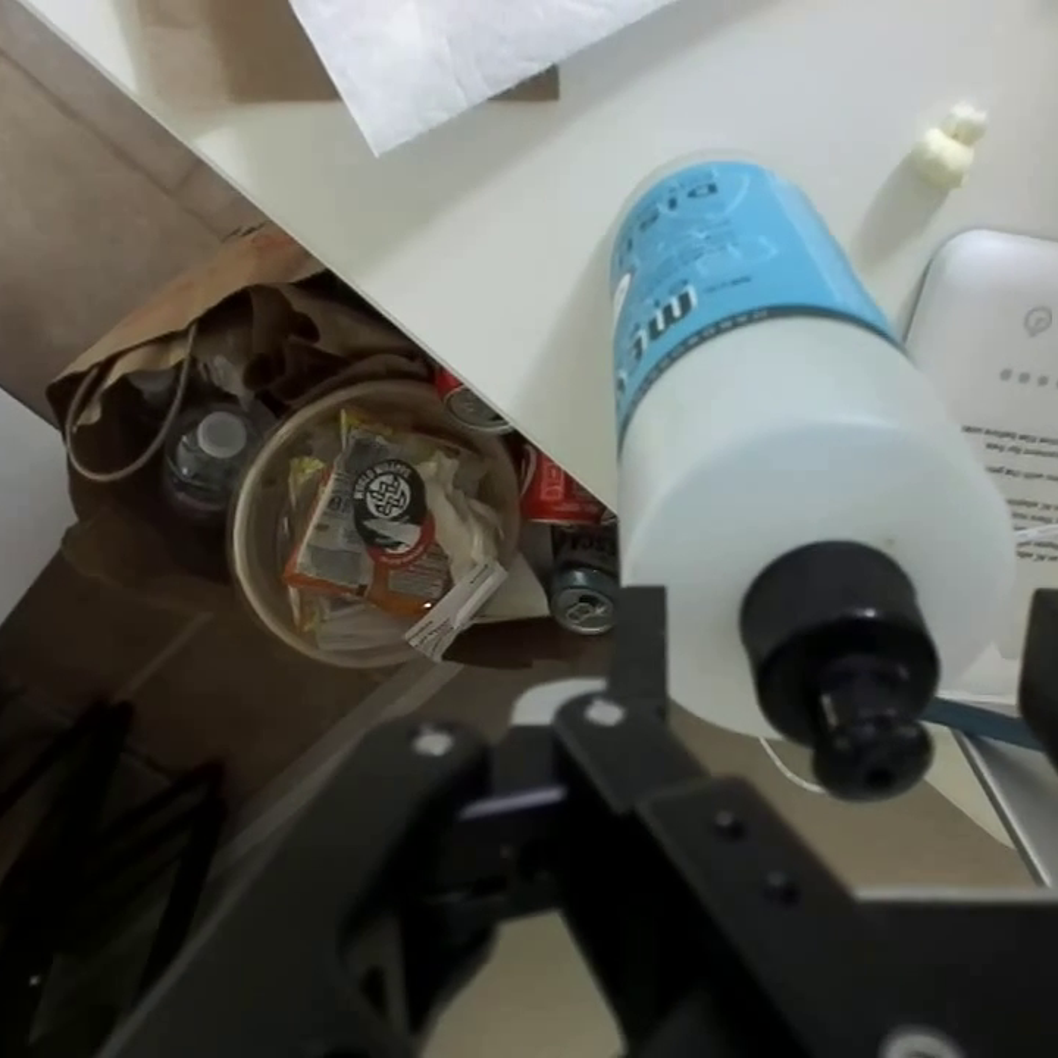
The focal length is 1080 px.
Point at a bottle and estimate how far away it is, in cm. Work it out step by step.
Position in the image: (206, 457)
Endpoints: (170, 444), (240, 475)
Span in pixels = √((240 − 170)² + (475 − 444)²) = 77 px
Real span ≈ 4.8 cm
Depth = focal length × real span ÷ span in pixels = 1080 × 4.8 ÷ 77 = 67.3 cm
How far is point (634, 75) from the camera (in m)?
0.290
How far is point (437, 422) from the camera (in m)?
0.733
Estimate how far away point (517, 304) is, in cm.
32.3
